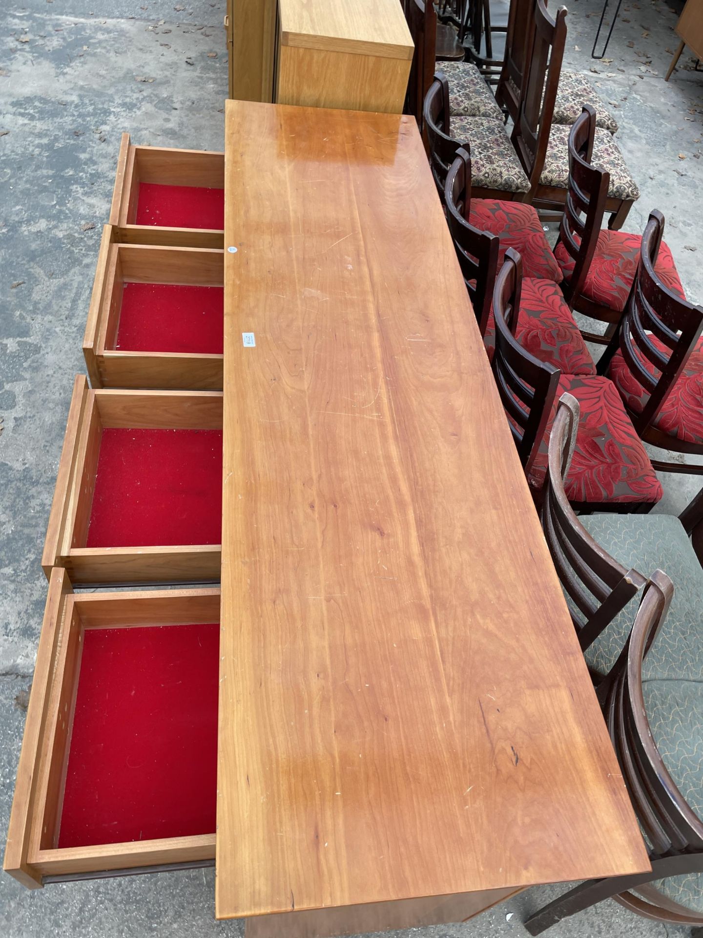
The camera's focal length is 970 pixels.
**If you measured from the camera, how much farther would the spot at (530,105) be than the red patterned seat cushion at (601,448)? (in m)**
0.88

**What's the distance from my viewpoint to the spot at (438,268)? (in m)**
2.24

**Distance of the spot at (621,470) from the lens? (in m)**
2.31

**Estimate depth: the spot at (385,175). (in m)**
2.47

